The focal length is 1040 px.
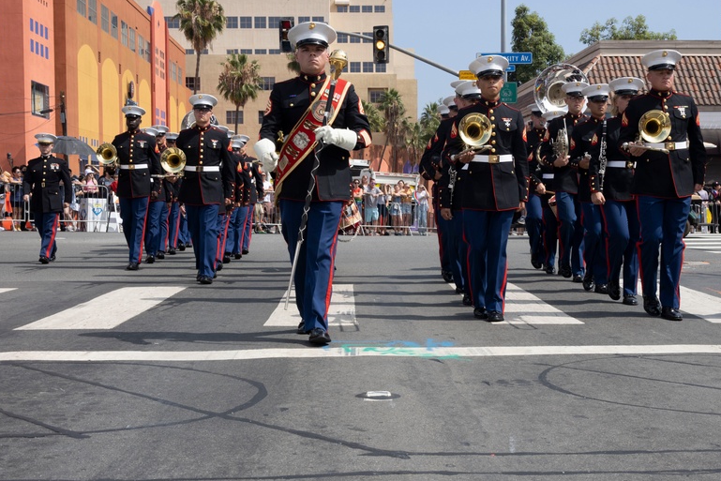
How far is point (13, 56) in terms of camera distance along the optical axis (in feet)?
141

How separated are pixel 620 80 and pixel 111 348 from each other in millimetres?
6375

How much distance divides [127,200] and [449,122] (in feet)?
22.6

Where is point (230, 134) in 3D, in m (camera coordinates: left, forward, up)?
(1.81, 14.57, 1.47)

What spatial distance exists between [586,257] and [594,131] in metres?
1.42

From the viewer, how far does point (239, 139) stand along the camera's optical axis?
1702 centimetres

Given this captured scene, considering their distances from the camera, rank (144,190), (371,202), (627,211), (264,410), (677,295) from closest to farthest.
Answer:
(264,410) < (677,295) < (627,211) < (144,190) < (371,202)

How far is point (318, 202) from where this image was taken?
7.66 metres

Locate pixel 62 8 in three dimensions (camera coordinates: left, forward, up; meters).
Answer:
(13.40, 47.46, 10.42)

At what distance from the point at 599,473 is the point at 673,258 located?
17.3ft

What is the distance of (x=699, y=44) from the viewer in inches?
1610

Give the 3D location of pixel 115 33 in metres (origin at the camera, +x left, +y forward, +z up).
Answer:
(13.46, 57.96, 11.41)

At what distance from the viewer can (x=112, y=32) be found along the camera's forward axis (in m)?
57.1

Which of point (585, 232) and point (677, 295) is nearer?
point (677, 295)

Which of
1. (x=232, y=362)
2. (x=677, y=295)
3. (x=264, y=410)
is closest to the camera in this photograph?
(x=264, y=410)

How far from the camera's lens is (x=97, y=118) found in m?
53.6

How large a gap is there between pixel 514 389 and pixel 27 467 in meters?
2.65

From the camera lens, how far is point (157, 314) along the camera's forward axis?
9.38 metres

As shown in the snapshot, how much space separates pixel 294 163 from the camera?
7638 millimetres

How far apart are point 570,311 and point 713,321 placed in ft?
4.23

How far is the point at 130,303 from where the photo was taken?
10.3m

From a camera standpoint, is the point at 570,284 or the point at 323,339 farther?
the point at 570,284
